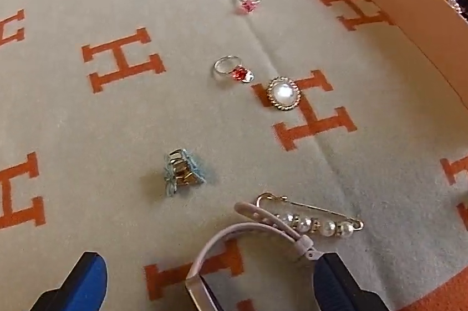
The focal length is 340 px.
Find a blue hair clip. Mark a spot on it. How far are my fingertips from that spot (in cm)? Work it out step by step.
Where the fingertips would meet: at (205, 259), depth ≈ 13.1 cm
Blue hair clip: at (183, 172), depth ≈ 16.0 cm
Forward = object depth - fingertip depth = 16.0 - 13.1 = 2.9 cm
Right of the fingertips ≈ -1.0 cm
Down from the fingertips ≈ -3.4 cm
Distance = sqrt(forward^2 + right^2 + down^2) = sqrt(2.9^2 + (-1.0)^2 + (-3.4)^2) = 4.6 cm
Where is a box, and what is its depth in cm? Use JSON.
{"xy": [441, 61], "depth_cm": 18.6}
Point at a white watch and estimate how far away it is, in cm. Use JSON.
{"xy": [236, 310], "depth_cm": 14.1}
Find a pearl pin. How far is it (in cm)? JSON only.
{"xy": [306, 223], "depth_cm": 15.2}
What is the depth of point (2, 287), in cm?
14.7
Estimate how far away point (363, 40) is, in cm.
20.3
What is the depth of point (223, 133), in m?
0.18
